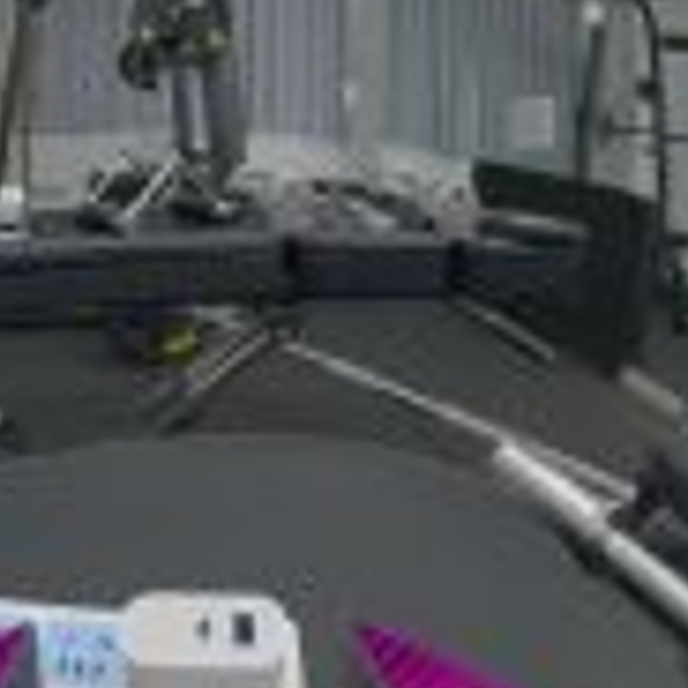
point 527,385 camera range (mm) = 2202
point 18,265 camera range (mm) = 660
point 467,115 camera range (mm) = 4875
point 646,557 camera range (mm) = 421
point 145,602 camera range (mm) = 166
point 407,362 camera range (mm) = 2269
